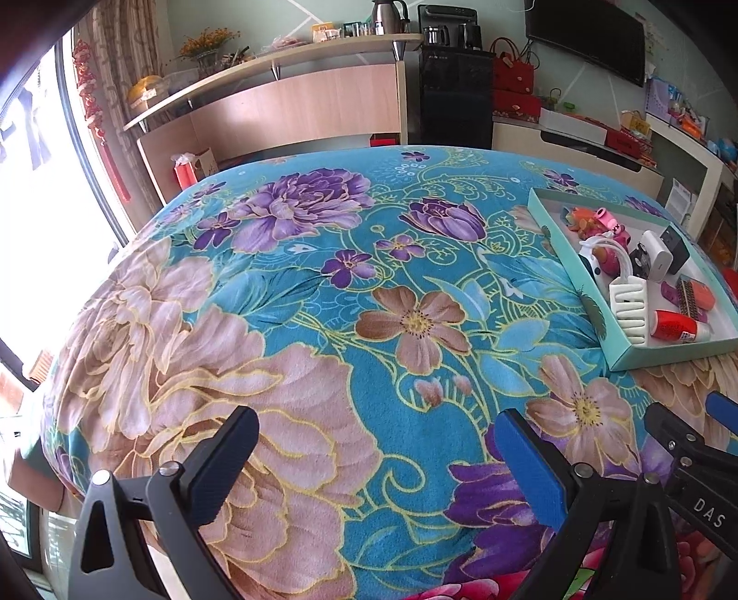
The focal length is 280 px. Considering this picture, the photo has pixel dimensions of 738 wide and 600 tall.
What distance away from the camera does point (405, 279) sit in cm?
22.0

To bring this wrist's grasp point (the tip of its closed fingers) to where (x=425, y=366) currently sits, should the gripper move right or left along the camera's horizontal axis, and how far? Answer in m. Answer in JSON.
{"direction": "right", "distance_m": 0.031}

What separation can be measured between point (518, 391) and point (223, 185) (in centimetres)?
52.7

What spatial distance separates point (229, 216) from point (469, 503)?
386 millimetres

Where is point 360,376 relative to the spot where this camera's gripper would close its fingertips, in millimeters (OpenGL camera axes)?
(-8, 4, -39)

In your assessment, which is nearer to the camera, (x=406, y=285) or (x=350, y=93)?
(x=406, y=285)

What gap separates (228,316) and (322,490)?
155 millimetres

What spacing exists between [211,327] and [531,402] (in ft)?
0.78

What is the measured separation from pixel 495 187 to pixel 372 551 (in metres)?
0.40

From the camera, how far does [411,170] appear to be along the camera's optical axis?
0.36m

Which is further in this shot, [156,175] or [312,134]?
[312,134]

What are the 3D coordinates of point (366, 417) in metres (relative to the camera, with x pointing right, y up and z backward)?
(-0.005, -0.051, -0.153)

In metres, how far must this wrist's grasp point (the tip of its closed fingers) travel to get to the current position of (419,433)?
0.04

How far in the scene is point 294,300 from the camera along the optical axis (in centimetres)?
21.3

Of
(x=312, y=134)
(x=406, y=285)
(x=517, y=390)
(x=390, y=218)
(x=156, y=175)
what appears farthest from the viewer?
(x=312, y=134)

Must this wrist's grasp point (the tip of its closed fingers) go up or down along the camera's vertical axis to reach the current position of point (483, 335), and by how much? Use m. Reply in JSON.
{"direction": "up", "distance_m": 0.028}

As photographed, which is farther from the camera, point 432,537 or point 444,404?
point 444,404

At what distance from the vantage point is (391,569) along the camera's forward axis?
98 millimetres

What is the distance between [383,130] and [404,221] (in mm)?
1312

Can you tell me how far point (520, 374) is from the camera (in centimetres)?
15.9

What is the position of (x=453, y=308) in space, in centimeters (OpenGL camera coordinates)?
(5.7, 1.3, -19.8)

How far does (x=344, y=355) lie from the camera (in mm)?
179

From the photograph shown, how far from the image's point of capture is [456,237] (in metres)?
0.26

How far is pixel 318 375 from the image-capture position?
0.561 ft

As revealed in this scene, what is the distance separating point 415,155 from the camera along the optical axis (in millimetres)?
388

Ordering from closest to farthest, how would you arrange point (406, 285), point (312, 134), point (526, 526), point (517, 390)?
point (526, 526)
point (517, 390)
point (406, 285)
point (312, 134)

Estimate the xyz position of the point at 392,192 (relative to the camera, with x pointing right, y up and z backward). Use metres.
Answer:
(0.022, 0.163, -0.319)
